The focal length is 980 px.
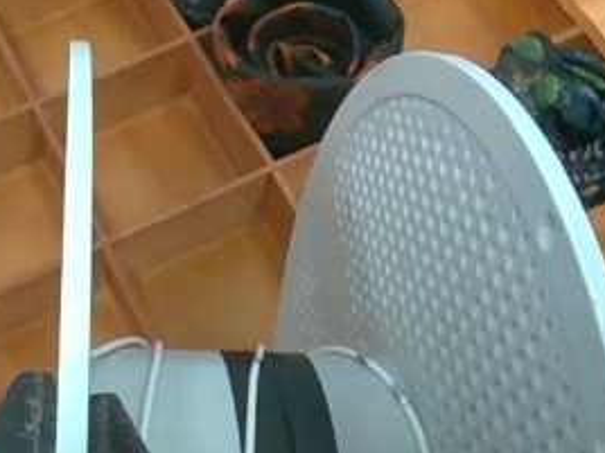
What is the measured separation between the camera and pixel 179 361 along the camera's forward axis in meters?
0.179

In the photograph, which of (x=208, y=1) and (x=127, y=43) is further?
(x=127, y=43)

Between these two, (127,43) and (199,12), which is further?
(127,43)

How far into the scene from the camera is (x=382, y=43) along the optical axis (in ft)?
1.565

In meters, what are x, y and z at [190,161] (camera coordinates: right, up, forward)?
(-0.059, 0.034, 0.505)

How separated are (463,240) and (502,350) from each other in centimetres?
2.1

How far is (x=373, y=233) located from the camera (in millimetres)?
197

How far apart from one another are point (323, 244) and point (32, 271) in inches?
9.24

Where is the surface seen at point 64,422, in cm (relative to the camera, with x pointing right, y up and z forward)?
(-2.7, -2.3, 10.8)

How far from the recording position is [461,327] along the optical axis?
161 mm

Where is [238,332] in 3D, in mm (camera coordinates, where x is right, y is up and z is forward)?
(-32, -50, 465)

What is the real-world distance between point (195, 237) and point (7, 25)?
16.8 cm

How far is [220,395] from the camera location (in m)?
0.173

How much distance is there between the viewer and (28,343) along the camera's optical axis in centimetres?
44.9

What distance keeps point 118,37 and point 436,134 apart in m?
0.394

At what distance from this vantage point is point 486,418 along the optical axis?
15.1cm

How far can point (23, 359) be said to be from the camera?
0.446 metres

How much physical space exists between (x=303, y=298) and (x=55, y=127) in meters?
0.280

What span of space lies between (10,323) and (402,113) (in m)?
0.304

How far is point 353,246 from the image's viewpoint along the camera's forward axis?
205 millimetres
